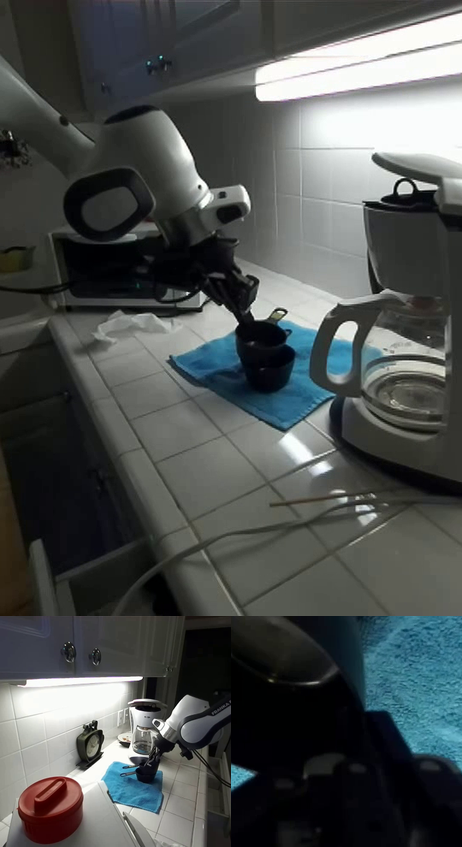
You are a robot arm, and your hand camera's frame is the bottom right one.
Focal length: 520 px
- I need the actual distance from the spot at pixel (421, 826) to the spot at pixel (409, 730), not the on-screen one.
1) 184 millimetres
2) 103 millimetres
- 1
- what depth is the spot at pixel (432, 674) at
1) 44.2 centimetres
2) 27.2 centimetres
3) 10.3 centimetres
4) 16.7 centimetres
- 2
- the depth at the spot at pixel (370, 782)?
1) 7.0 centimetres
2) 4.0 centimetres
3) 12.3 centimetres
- 3
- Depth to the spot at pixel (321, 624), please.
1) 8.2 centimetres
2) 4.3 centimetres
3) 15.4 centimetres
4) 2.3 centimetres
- 3
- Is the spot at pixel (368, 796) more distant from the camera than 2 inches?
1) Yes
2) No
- 1
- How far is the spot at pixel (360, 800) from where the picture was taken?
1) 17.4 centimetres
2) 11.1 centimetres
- 2
